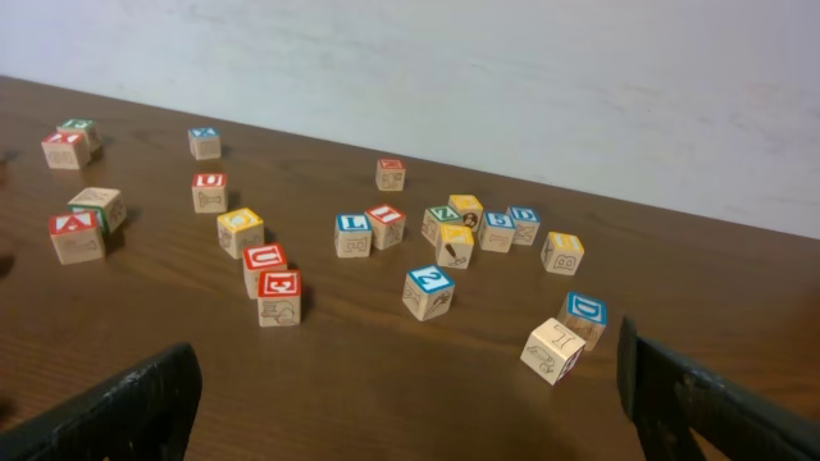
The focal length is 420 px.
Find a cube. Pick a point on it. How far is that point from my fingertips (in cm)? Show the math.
Where the fingertips would meet: at (405, 381), depth ≈ 9.5 cm
Cube: at (240, 226), depth ≈ 36.0 cm
Forward = object depth − fingertip depth = 36.0 − 9.5 = 26.5 cm
Right of the fingertips ≈ -14.4 cm
Down from the fingertips ≈ -3.7 cm
Total distance = √(forward² + right² + down²) = √(26.5² + (-14.4)² + (-3.7)²) = 30.4 cm
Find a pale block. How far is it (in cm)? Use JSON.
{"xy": [582, 314], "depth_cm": 32.9}
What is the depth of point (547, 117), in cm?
56.2
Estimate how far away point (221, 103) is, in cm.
62.7
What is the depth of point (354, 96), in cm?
59.1
